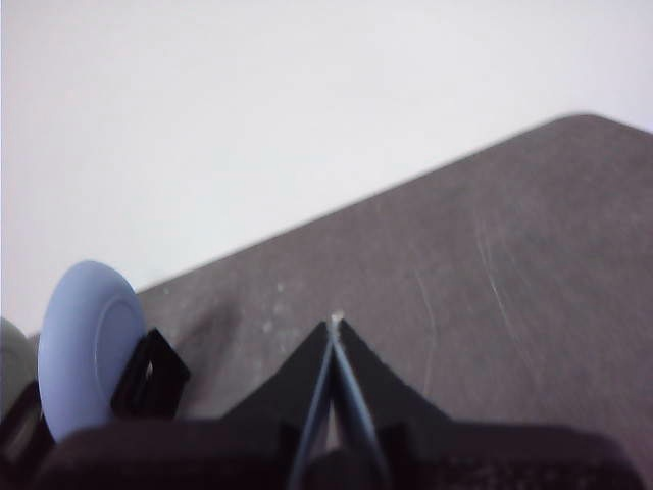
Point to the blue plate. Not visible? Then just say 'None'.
(87, 346)
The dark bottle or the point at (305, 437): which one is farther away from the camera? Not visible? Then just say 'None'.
None
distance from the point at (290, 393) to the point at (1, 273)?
94.6 cm or so.
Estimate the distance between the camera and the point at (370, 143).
I'd say 76.2 cm.
